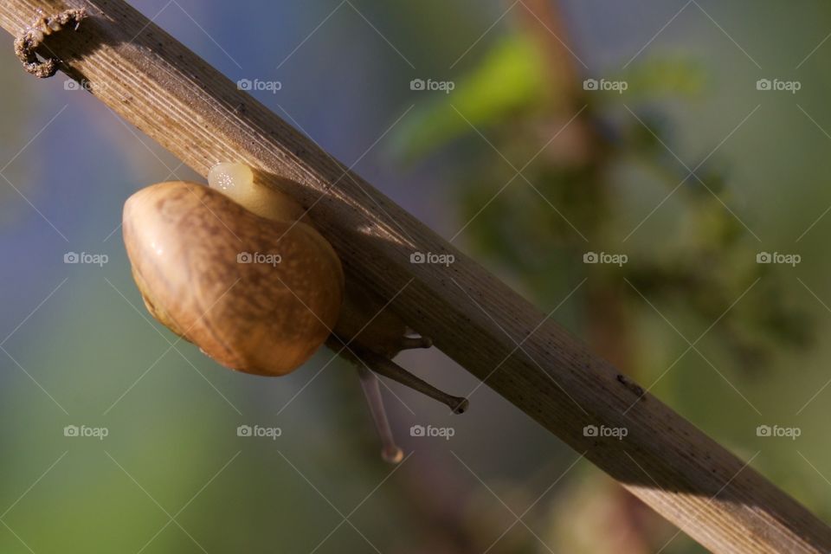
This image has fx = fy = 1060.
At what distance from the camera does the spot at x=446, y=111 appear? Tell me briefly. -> About 8.4 cm from the camera.
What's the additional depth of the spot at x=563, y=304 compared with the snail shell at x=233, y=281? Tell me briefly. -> Approximately 2.5 cm.
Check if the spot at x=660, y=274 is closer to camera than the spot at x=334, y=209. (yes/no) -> No.
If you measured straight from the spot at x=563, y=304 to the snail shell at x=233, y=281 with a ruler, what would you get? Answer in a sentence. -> It's about 3.3 cm.
